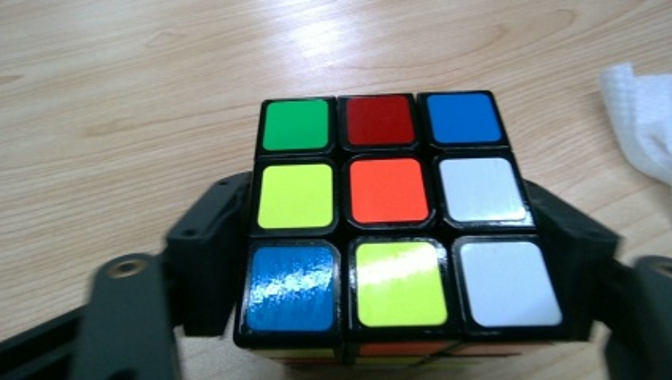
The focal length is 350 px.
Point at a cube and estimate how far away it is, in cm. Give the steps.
Position in the image: (389, 214)
Opposite edges: (246, 236), (536, 224)
Apparent size = √((536 − 246)² + (236 − 224)²) = 290 px
Actual size ≈ 5.3 cm
Depth = focal length × actual size ÷ apparent size = 350 × 5.3 ÷ 290 = 6.4 cm
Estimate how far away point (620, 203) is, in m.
0.129
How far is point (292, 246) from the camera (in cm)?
6.4
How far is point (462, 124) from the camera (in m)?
0.074
